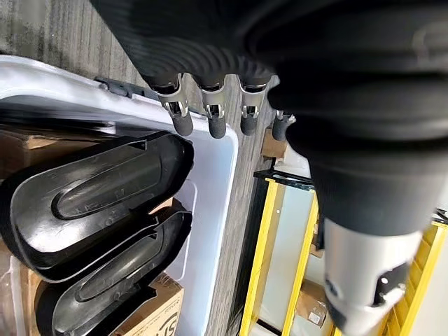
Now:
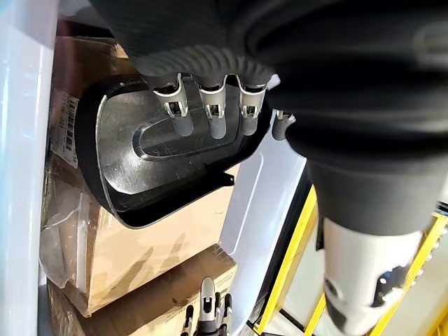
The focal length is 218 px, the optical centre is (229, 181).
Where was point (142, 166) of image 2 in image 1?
[63, 225]
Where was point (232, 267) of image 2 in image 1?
[177, 291]
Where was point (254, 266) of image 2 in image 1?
[201, 286]
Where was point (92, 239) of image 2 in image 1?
[26, 294]
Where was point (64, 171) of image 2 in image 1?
out of view
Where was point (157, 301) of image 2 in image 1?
out of view
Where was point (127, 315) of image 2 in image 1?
out of view
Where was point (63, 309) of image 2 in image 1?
out of view
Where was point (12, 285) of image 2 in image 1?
out of view
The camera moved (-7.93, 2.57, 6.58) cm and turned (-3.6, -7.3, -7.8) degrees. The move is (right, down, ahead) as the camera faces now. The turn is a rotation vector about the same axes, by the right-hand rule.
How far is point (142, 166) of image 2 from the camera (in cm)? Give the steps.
Same point in image 1: (63, 225)
Lens distortion: small
With the camera's turn undone = (63, 225) rotated by (3.6, 7.3, 7.8) degrees = (101, 189)
Disparity in x = 101 - 142 = -41 px
Pixels from centre = 101 - 229 = -128 px
Depth = (focal length * move right - pixels from centre * move ahead) / disparity = (218 * (-7.93) - (-128) * 6.58) / (-41) = (-1728.74 - (-842.24)) / (-41) = -886.5 / (-41) = 21.6 cm
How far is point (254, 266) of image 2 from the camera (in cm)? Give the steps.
Same point in image 1: (201, 286)
Lens distortion: small
With the camera's turn undone = (201, 286) rotated by (3.6, 7.3, 7.8) degrees = (217, 266)
Disparity in x = 217 - 254 = -37 px
Pixels from centre = 217 - 229 = -12 px
Depth = (focal length * move right - pixels from centre * move ahead) / disparity = (218 * (-7.93) - (-12) * 6.58) / (-37) = (-1728.74 - (-78.96)) / (-37) = -1649.78 / (-37) = 44.6 cm
